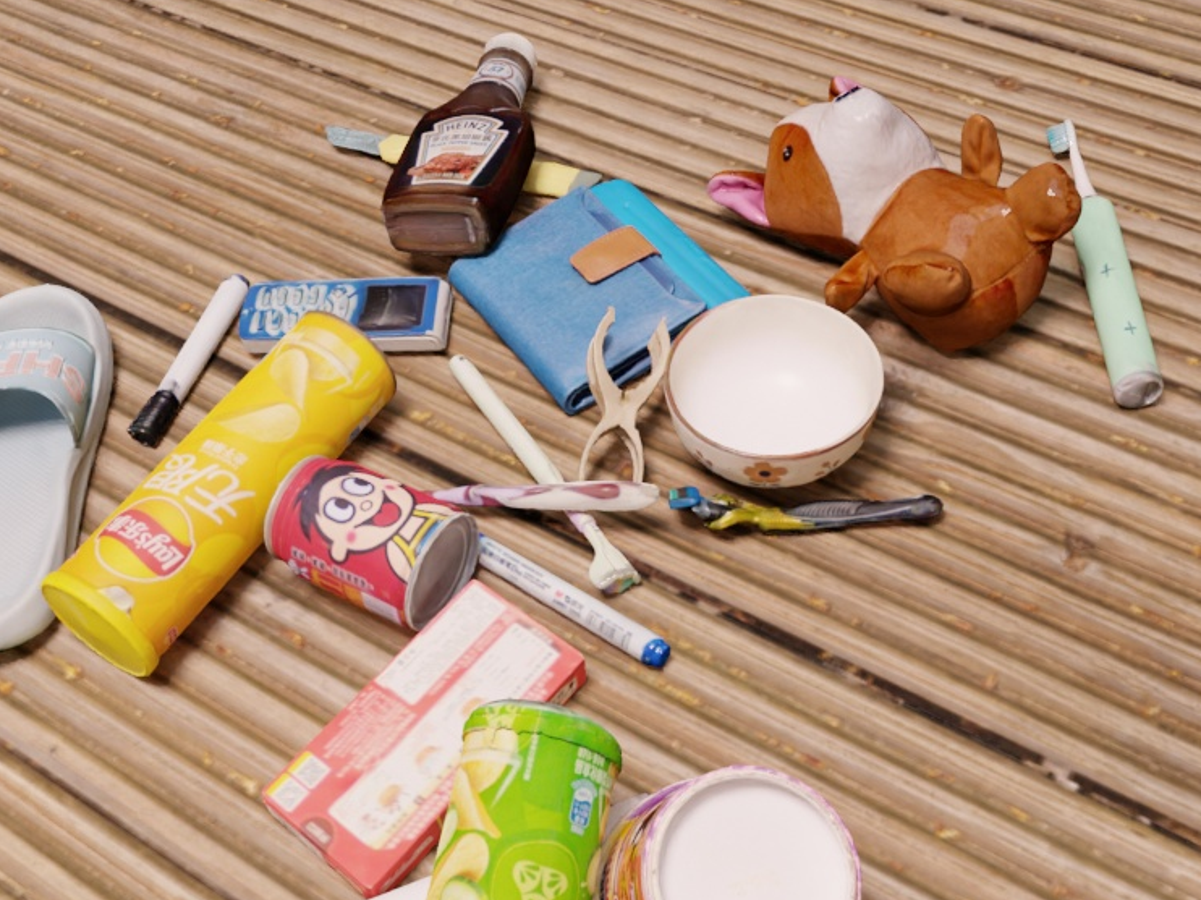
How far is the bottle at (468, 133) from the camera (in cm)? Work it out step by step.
Edges: (523, 36), (419, 255)
True size across the line of sight ≈ 15.4 cm
Apparent size = √((523 - 419)² + (255 - 36)²) = 242 px
Focal length ≈ 1490 px
Distance from the camera = focal length × true size / apparent size = 1490 × 15.4 / 242 = 94.8 cm
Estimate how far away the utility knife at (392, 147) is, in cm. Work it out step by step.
Edges: (325, 135), (600, 182)
True size across the line of sight ≈ 18.3 cm
Apparent size = √((600 - 325)² + (182 - 135)²) = 279 px
Distance from the camera = focal length × true size / apparent size = 1490 × 18.3 / 279 = 97.7 cm
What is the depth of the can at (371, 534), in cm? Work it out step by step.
Edges: (275, 492), (466, 583)
True size across the line of sight ≈ 10.9 cm
Apparent size = √((466 - 275)² + (583 - 492)²) = 212 px
Distance from the camera = focal length × true size / apparent size = 1490 × 10.9 / 212 = 76.6 cm
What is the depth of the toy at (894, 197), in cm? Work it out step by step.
Edges: (775, 126), (1038, 296)
True size across the line of sight ≈ 17.9 cm
Apparent size = √((1038 - 775)² + (296 - 126)²) = 313 px
Distance from the camera = focal length × true size / apparent size = 1490 × 17.9 / 313 = 85.2 cm
